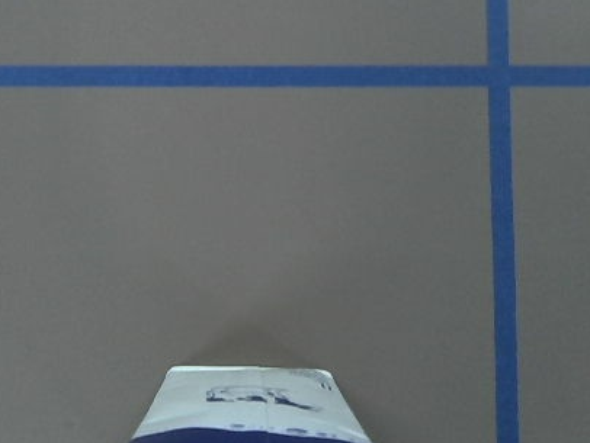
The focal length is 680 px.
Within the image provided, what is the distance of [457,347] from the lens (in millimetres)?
316

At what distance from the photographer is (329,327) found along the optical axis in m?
0.31

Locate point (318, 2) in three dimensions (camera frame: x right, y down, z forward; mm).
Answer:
(11, -102, 316)

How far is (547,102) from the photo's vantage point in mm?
323

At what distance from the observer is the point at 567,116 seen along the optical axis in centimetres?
32.4

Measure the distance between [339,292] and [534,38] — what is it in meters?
0.15

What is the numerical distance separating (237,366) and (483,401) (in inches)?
4.47

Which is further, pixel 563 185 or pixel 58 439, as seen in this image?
pixel 563 185

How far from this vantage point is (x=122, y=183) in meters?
0.31

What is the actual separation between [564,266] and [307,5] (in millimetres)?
170

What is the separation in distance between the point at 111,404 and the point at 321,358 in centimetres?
9.8

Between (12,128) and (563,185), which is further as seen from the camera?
(563,185)

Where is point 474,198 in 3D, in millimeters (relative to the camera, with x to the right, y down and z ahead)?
(83, -11, 319)

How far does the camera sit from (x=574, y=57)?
0.33 m

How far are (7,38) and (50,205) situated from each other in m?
0.08

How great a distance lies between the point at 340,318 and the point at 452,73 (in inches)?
4.93

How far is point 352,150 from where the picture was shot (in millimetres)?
315

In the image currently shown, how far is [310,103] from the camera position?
12.36 inches

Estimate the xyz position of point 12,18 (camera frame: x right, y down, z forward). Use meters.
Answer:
(-0.130, -0.094, 0.304)

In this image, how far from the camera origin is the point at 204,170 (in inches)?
12.16
